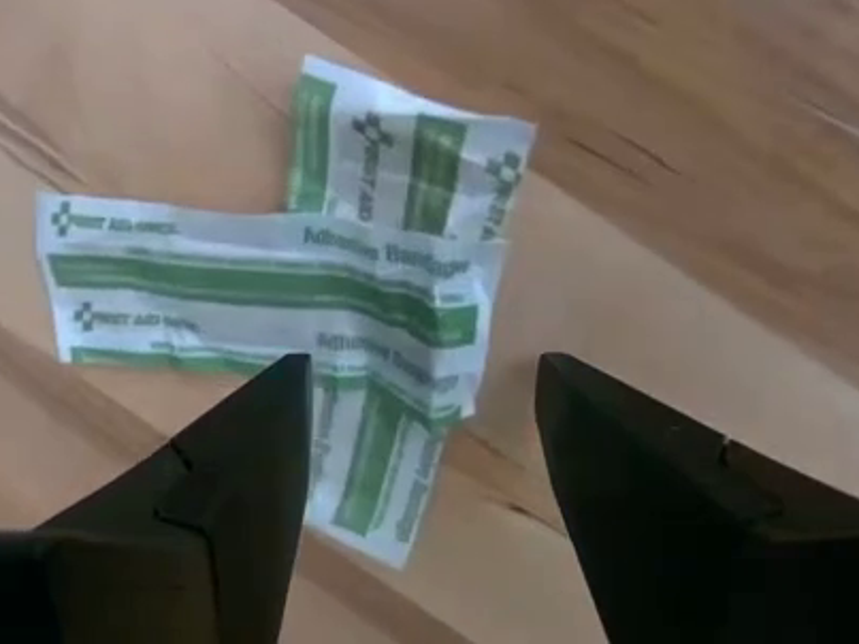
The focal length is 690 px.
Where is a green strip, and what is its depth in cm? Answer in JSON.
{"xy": [438, 133], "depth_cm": 9.9}
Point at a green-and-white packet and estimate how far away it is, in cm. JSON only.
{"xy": [410, 165], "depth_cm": 10.4}
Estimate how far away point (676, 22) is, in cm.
8.8
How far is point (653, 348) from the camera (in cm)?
10.6
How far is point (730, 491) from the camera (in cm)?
6.3
